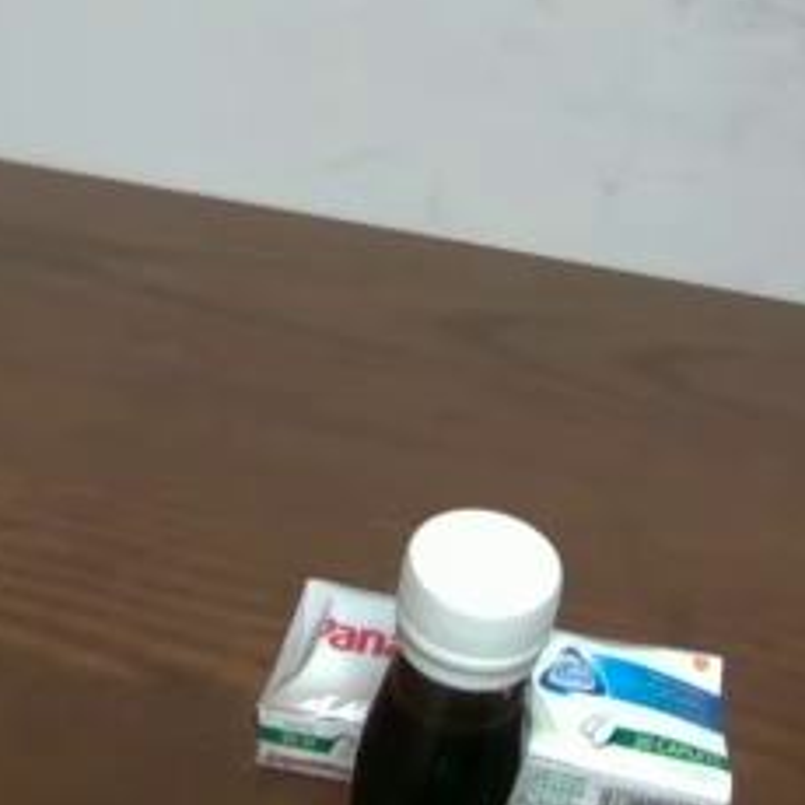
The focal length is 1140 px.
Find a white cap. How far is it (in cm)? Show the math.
Pixel: (481, 575)
Opposite edges: (477, 512), (477, 687)
Apparent size = 687 - 512 = 175 px
True size: about 3.3 cm
Depth = focal length * true size / apparent size = 1140 * 3.3 / 175 = 21.5 cm
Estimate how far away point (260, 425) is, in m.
0.445
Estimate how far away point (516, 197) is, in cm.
60.5
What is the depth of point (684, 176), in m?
0.586
